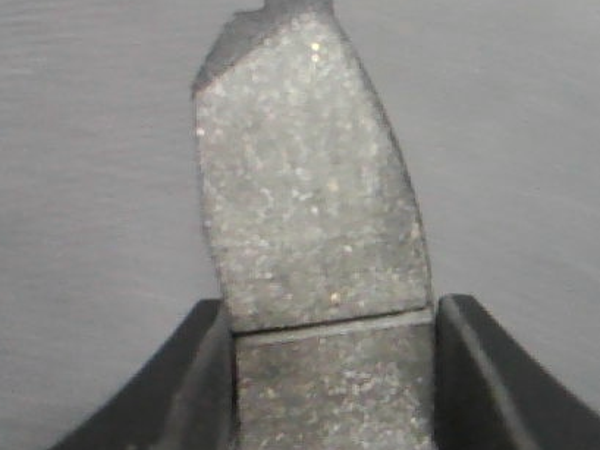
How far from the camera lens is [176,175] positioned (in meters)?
0.183

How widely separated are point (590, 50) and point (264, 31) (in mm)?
146

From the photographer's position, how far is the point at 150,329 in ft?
0.586

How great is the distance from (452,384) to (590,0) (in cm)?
16.3

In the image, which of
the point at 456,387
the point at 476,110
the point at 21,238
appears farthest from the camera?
the point at 476,110

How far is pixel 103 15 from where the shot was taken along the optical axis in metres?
0.182

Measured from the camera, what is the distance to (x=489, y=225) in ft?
0.681

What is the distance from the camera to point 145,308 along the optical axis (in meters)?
0.178

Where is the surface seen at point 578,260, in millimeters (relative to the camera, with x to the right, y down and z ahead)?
(83, 11, 215)

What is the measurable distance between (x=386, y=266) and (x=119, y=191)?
0.284 feet

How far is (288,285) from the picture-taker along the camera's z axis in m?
0.115

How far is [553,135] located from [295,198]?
0.129m

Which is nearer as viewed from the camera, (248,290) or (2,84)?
(248,290)

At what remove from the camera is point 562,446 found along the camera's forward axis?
0.077 meters

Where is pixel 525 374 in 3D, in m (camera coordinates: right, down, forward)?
(0.029, 0.019, 0.094)

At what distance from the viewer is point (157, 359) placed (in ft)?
0.328

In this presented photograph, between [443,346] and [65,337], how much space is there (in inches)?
3.88

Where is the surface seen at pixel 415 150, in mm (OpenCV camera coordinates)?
(33, -21, 203)

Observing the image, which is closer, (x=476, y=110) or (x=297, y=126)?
(x=297, y=126)

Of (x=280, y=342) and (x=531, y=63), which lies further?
(x=531, y=63)

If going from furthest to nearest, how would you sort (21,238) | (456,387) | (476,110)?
(476,110) → (21,238) → (456,387)

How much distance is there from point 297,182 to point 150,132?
79mm

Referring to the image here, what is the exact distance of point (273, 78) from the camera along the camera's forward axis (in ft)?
0.368
